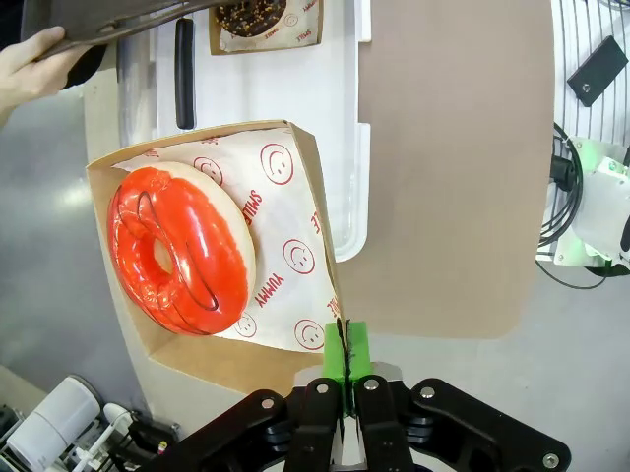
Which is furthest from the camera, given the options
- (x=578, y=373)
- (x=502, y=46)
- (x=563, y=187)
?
(x=578, y=373)

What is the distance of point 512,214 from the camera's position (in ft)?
1.44

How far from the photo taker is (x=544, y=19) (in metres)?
0.34

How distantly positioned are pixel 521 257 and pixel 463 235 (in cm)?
10.0

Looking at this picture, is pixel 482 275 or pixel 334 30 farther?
pixel 482 275

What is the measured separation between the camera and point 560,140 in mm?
459

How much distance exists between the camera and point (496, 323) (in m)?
0.49

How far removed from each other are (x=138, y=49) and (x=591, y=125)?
0.73 metres

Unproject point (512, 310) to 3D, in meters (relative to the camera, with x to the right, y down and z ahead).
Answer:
(0.314, 0.103, 0.482)

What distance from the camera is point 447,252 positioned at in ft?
1.53

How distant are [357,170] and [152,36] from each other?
1.072 feet

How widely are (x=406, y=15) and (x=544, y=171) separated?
0.917 ft

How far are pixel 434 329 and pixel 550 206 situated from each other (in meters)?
0.28

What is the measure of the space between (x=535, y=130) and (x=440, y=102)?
0.472 feet

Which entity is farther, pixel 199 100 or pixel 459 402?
pixel 199 100

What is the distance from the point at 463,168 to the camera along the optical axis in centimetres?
42.8

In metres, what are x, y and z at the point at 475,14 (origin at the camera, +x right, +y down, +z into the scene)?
(0.217, -0.297, 0.360)

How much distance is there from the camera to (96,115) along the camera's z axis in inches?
17.20

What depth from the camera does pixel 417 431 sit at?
0.10 meters

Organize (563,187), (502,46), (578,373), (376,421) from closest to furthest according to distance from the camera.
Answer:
(376,421) < (502,46) < (563,187) < (578,373)

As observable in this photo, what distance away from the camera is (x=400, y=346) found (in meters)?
0.63

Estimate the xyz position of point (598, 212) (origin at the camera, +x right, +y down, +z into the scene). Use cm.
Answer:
(46.2, -4.9, 43.3)

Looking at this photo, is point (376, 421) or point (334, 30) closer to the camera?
point (376, 421)
